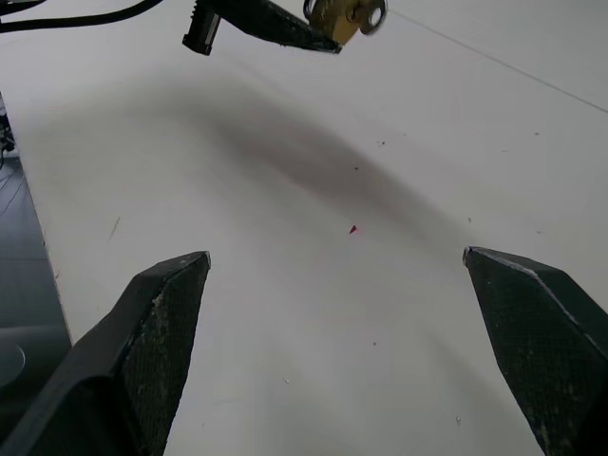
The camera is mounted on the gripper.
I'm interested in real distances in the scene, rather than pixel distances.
Q: Say how far the point at (144, 395) is from the point at (334, 210). Reply in plain English.
A: Somewhere around 173 mm.
Q: Tell me how far into the scene the point at (338, 237) sits, measured from the camera. Reply in plain English.
A: 212 mm, roughly.
Q: For the log: distance between the point at (337, 235) and the point at (497, 58)? Reply in plain English.
A: Around 243 mm.
Q: Is the point at (144, 395) out past 32 mm from the camera? (Y/N)
A: Y
